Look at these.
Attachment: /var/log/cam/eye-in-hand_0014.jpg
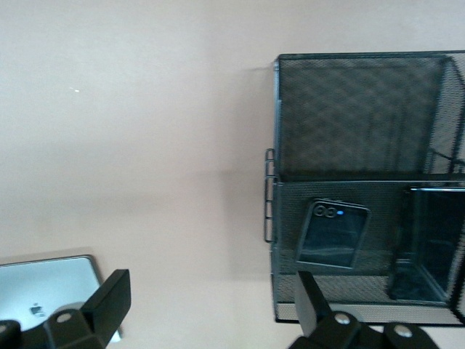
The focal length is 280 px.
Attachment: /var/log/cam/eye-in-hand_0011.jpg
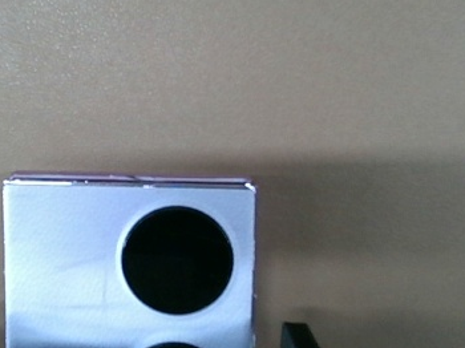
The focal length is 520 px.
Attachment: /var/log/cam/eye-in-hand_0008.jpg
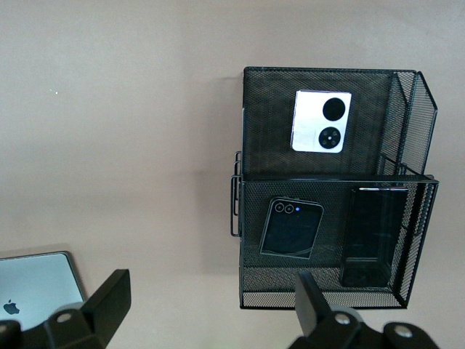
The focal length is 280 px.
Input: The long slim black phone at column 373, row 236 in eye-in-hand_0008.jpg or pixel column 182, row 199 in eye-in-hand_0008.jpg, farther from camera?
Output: The more distant is pixel column 182, row 199 in eye-in-hand_0008.jpg.
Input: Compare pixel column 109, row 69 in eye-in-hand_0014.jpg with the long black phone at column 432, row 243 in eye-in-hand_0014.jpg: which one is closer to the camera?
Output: The long black phone at column 432, row 243 in eye-in-hand_0014.jpg is the nearer one.
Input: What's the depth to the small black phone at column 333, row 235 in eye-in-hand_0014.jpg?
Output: It's about 34.2 centimeters away.
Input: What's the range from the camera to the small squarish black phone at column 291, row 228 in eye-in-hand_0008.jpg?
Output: 37.8 centimeters.
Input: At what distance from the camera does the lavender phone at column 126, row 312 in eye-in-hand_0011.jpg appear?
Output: Close to 14.9 centimeters.
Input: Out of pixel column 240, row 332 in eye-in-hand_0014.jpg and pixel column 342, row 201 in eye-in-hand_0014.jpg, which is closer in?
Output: The nearer one is pixel column 342, row 201 in eye-in-hand_0014.jpg.
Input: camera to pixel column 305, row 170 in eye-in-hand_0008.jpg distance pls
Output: Estimated at 50.0 centimeters.
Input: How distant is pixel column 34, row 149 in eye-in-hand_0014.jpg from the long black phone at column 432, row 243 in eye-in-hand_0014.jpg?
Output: Straight line: 61.2 centimeters.
